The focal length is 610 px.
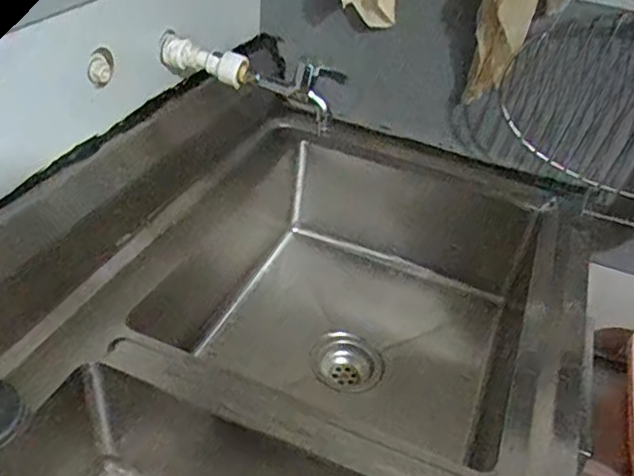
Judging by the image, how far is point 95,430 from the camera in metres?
0.691

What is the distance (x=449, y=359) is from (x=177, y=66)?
592 mm

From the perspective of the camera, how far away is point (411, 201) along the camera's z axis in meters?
1.155

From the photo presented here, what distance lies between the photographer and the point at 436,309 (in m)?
1.077

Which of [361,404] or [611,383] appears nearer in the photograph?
[361,404]

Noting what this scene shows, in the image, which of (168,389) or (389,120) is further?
(389,120)

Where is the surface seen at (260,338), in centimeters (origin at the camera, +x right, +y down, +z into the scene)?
(-10.0, 18.0, 108.7)

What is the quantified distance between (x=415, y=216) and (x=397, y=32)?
0.374 m

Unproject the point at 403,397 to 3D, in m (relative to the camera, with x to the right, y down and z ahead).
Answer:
(0.134, 0.247, 0.941)

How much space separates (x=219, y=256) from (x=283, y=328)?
0.190 metres

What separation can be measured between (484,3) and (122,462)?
0.674m

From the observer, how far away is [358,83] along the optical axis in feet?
3.784

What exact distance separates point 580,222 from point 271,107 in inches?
21.62

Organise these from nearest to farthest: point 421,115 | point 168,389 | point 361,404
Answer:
point 168,389
point 361,404
point 421,115

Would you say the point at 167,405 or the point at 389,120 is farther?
the point at 389,120

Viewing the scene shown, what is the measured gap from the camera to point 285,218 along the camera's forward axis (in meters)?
1.137

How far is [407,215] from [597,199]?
328 mm

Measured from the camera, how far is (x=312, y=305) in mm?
1126

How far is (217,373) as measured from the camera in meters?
0.613

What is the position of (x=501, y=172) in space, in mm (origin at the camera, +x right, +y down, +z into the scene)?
(324, -115, 1068)

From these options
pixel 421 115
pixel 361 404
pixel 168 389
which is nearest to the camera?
pixel 168 389

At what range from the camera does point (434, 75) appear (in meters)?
0.930

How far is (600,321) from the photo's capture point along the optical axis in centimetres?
117.5
